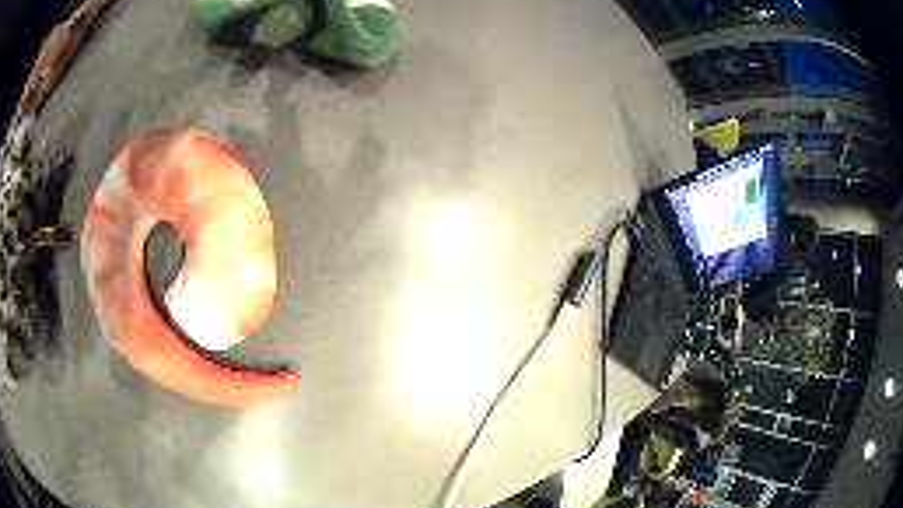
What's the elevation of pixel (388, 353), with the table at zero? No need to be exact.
About 0.00 meters
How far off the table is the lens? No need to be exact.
About 0.16 meters
